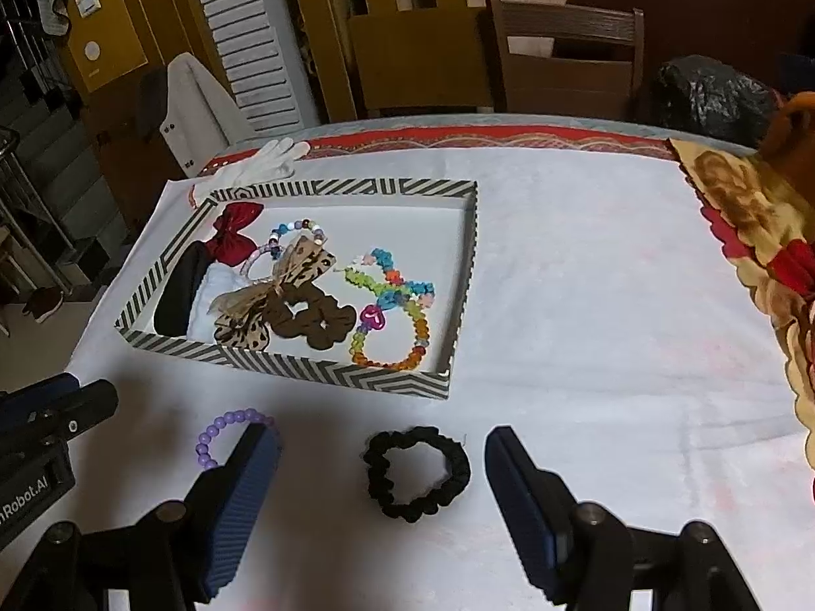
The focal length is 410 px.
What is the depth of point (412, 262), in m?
0.37
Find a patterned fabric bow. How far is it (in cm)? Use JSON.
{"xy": [242, 326], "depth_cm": 32.0}
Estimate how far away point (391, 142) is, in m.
0.54
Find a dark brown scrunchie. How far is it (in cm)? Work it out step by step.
Position in the image: (323, 321)
Edge pixels: (267, 299), (351, 329)
Apparent size = √((351 - 267)² + (329 - 299)²) = 89 px
Actual size ≈ 7.6 cm
Depth = focal length · actual size / apparent size = 410 · 7.6 / 89 = 35.0 cm
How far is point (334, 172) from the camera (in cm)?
50.7
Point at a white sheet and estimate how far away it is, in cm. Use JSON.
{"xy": [612, 336], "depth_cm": 28.6}
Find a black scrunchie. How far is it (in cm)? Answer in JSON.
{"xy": [381, 487], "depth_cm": 24.3}
